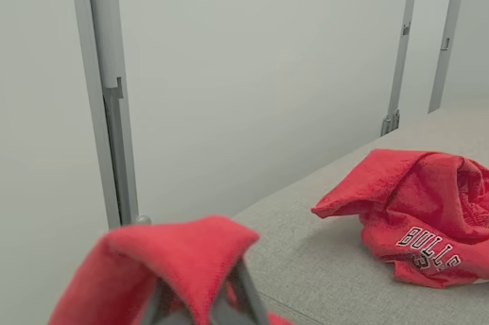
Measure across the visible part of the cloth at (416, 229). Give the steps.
Real size ~ 13.4 cm
Edge pixels: (414, 282), (421, 151)
Size in pixels = sqrt((421 - 414)**2 + (282 - 151)**2) = 131 px
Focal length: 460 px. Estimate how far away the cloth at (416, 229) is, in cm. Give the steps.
Distance = focal length * real size / size in pixels = 460 * 13.4 / 131 = 47.1 cm
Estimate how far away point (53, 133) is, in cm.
67.4
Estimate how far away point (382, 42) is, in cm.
134.5
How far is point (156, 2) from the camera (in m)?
0.733
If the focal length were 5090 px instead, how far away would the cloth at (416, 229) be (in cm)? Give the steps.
Distance = focal length * real size / size in pixels = 5090 * 13.4 / 131 = 520.7 cm
